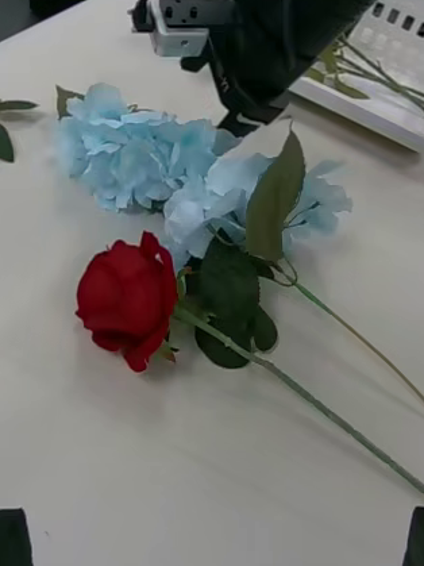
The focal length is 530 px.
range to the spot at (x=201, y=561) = 31.4 cm.
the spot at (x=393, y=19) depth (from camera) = 79.1 cm.
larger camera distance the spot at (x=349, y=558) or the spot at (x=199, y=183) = The spot at (x=199, y=183).
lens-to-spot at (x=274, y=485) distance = 35.2 cm.
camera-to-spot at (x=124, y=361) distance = 38.6 cm.
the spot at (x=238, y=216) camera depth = 39.4 cm.
